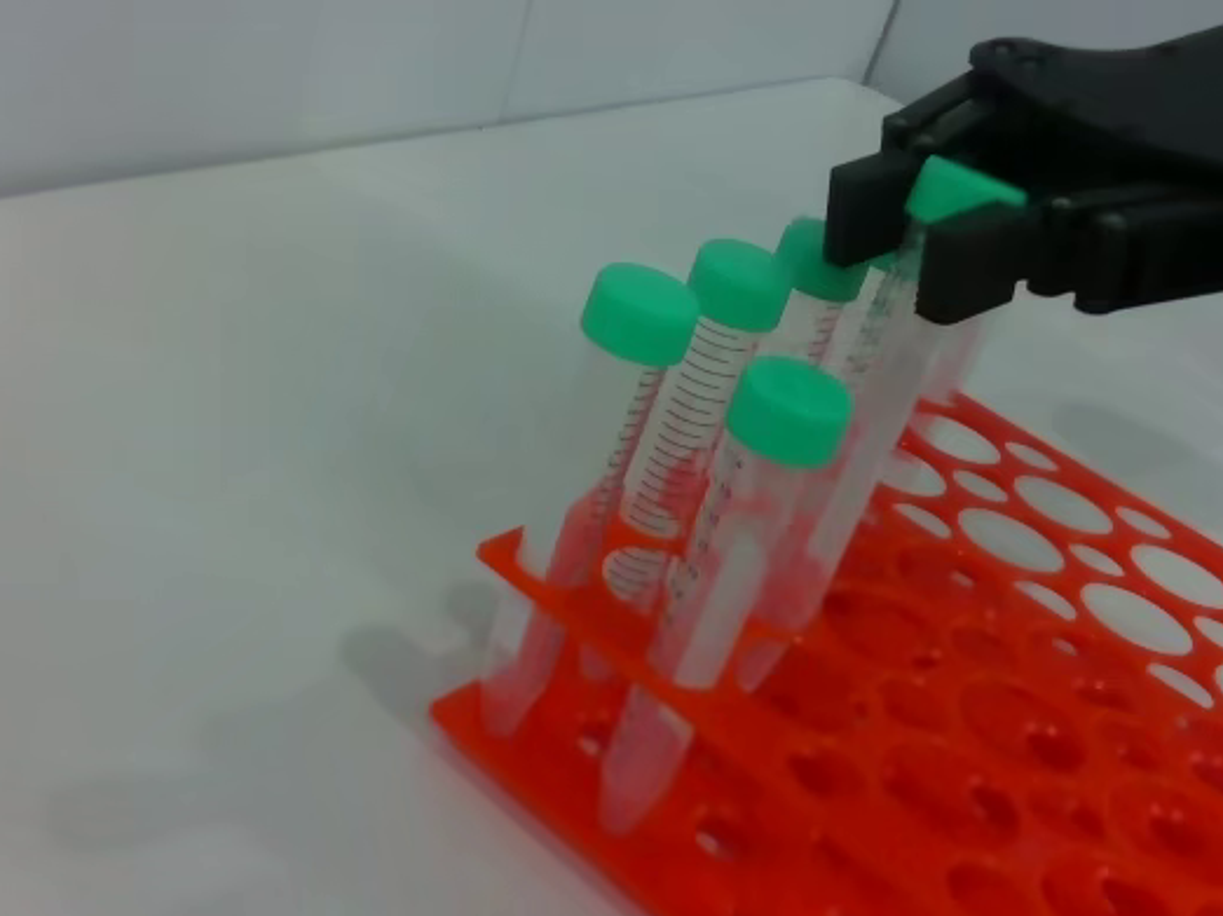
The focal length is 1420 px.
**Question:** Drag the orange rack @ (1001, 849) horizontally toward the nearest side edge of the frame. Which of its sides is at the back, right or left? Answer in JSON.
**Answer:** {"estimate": "left"}

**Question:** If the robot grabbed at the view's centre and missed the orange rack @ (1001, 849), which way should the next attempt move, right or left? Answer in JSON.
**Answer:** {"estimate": "right"}

